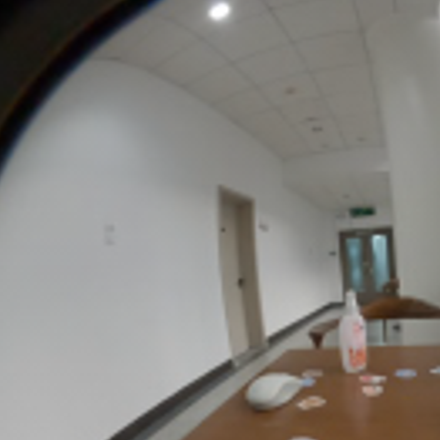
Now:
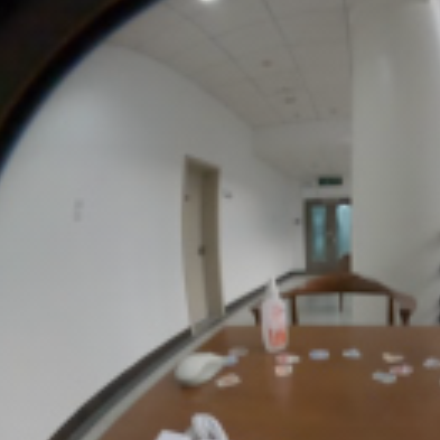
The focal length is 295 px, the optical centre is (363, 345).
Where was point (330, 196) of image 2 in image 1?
[364, 226]
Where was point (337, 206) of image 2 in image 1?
[371, 237]
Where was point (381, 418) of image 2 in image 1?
out of view
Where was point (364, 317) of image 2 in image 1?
[415, 343]
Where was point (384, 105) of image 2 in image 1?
[419, 127]
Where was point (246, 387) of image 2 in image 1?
[332, 409]
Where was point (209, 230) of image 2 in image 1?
[248, 261]
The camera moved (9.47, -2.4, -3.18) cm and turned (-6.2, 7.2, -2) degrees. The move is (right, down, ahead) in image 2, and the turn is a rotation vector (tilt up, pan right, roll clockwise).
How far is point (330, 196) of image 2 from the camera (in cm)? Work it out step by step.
Match in image 1: (364, 226)
Lens distortion: too large to triangulate
Estimated depth ≈ 667.5 cm
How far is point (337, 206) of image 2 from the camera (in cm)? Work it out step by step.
Match in image 1: (371, 237)
Lens distortion: too large to triangulate
Estimated depth ≈ 674.2 cm
